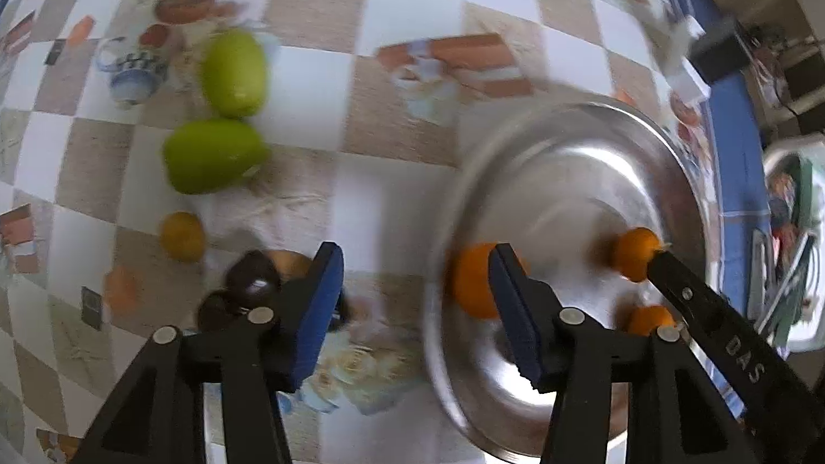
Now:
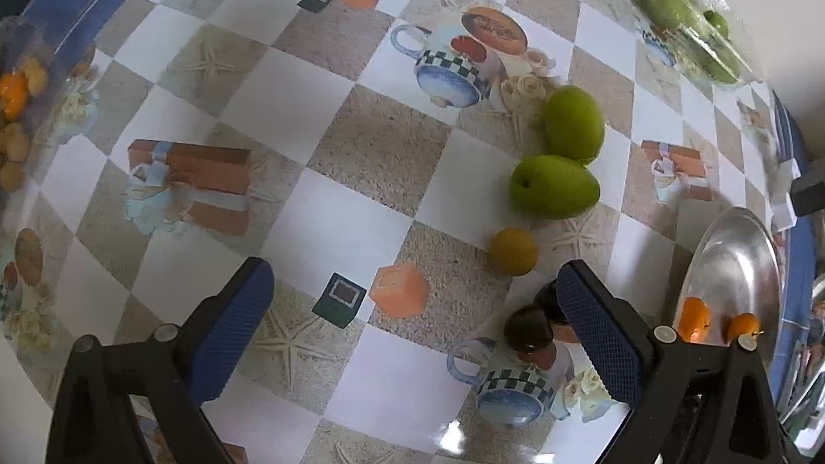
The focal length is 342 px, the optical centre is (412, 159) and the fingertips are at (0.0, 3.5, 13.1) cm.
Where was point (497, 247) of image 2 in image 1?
[163, 237]
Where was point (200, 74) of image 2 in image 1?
[2, 154]
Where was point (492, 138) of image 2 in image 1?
[171, 121]
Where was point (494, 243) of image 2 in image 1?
[162, 233]
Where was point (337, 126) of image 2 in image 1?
[65, 161]
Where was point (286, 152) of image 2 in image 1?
[44, 197]
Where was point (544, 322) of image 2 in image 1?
[221, 307]
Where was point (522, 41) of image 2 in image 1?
[209, 0]
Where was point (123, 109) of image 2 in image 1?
out of view
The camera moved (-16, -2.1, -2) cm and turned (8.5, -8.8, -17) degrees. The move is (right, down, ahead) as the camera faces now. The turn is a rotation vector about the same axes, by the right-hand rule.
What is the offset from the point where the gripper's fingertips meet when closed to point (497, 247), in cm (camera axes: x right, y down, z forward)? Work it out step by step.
Match in image 1: (163, 237)
Lens distortion: too large to triangulate
Estimated depth ≈ 17.1 cm
Right of the camera ≈ 4.5 cm
Down from the camera ≈ 4.6 cm
From the fingertips = (right, down, depth) - fingertips = (4.5, 4.6, 17.1) - (0.0, 3.5, 13.1) = (4.5, 1.1, 4.0) cm
Between the fingers? no
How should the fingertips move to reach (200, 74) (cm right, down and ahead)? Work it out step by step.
Match in image 1: (2, 154)
Lens distortion: too large to triangulate
Estimated depth ≈ 19.5 cm
Right of the camera ≈ -14.3 cm
Down from the camera ≈ -5.8 cm
From the fingertips = (right, down, depth) - fingertips = (-14.3, -5.8, 19.5) - (0.0, 3.5, 13.1) = (-14.3, -9.3, 6.4) cm
Between the fingers? no
